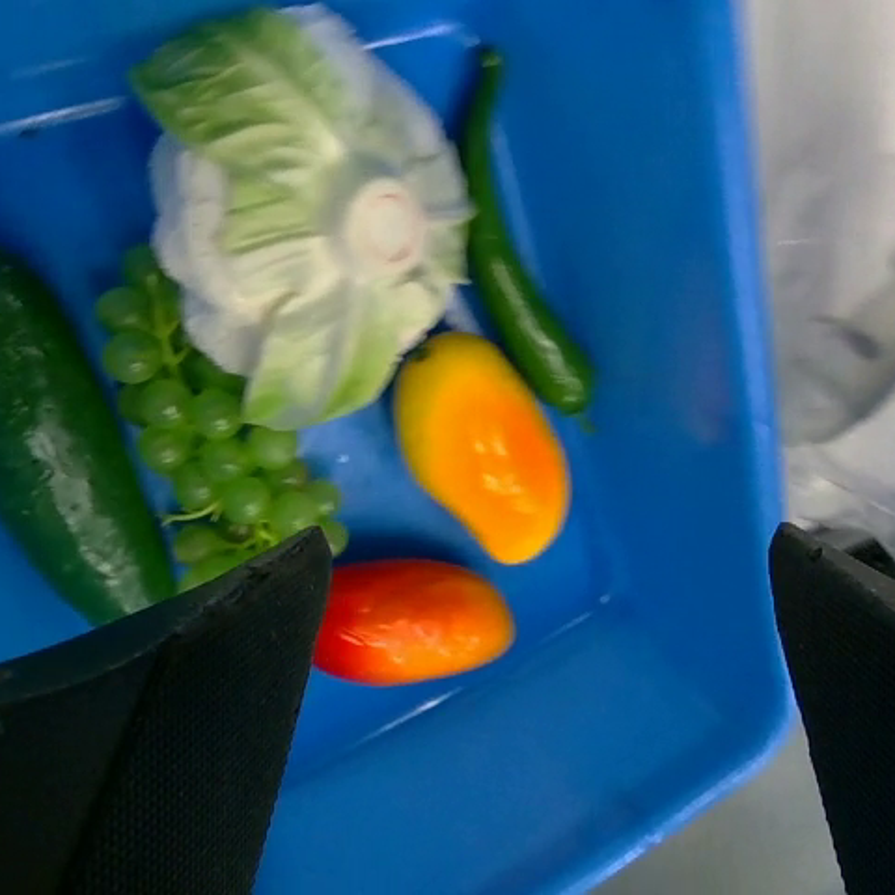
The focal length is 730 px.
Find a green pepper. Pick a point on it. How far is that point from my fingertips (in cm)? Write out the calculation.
Where the fingertips would meet: at (547, 540), depth ≈ 14.9 cm
Green pepper: at (536, 340), depth ≈ 33.3 cm
Ahead = object depth - fingertip depth = 33.3 - 14.9 = 18.4 cm
Right of the fingertips ≈ -0.8 cm
Down from the fingertips ≈ -6.9 cm
Total distance = √(ahead² + right² + down²) = √(18.4² + (-0.8)² + (-6.9)²) = 19.7 cm
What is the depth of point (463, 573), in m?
0.357
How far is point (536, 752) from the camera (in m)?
0.379
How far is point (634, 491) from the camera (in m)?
0.376
